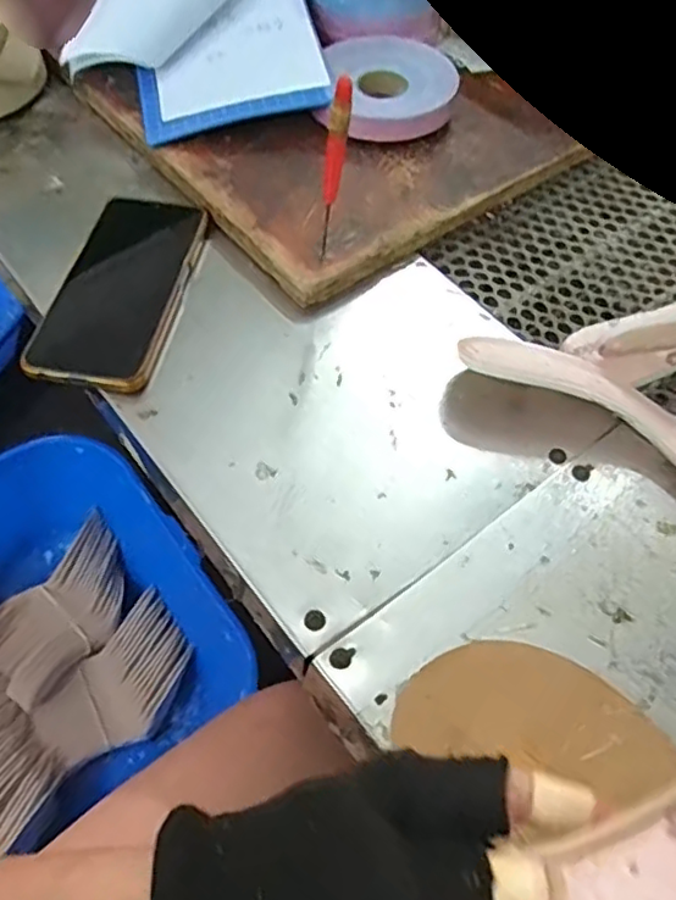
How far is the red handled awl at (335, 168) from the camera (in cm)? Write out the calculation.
Edges: (345, 75), (323, 259)
True size parallel to the image plane ~ 10.9 cm
Size in pixels = sqrt((345 - 323)**2 + (259 - 75)**2) = 185 px
Focal length ~ 720 px
Distance from the camera = focal length * true size / size in pixels = 720 * 10.9 / 185 = 42.4 cm
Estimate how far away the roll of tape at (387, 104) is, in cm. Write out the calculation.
Edges: (330, 75), (459, 75)
True size parallel to the image plane ~ 9.9 cm
Size in pixels = 459 - 330 = 129 px
Distance from the camera = focal length * true size / size in pixels = 720 * 9.9 / 129 = 55.3 cm
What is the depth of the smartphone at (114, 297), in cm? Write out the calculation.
Edges: (154, 202), (78, 384)
True size parallel to the image plane ~ 12.9 cm
Size in pixels = sqrt((154 - 78)**2 + (384 - 202)**2) = 197 px
Distance from the camera = focal length * true size / size in pixels = 720 * 12.9 / 197 = 47.1 cm
